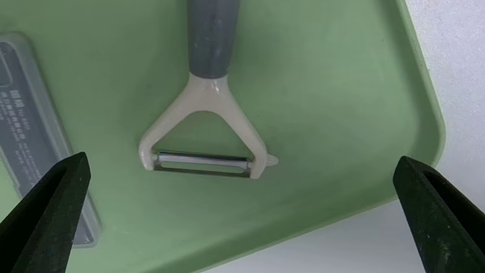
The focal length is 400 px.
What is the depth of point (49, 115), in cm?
19.9
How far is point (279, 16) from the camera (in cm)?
17.0
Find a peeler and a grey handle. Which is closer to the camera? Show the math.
Peeler: at (209, 85), depth ≈ 18.0 cm
Grey handle: at (206, 23), depth ≈ 15.8 cm
Depths: 15.8 < 18.0
Answer: grey handle
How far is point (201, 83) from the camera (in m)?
0.18
